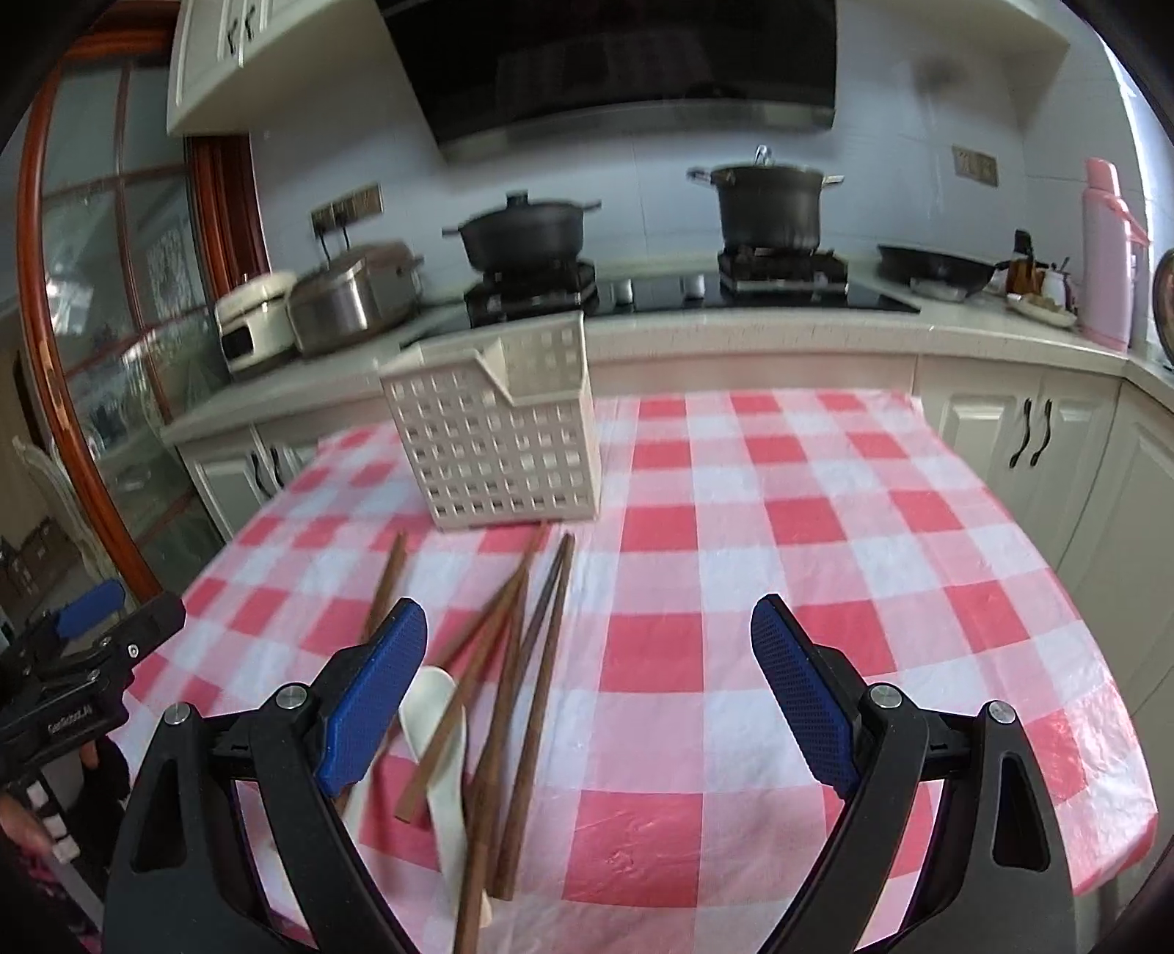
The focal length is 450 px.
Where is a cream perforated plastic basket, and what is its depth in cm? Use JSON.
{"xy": [495, 419], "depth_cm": 32.0}
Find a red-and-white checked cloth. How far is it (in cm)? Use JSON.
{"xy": [679, 816], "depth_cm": 15.9}
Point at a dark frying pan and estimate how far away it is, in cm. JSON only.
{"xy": [902, 266], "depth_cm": 72.8}
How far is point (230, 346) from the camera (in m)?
0.824
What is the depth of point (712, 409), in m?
0.513
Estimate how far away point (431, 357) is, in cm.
37.0
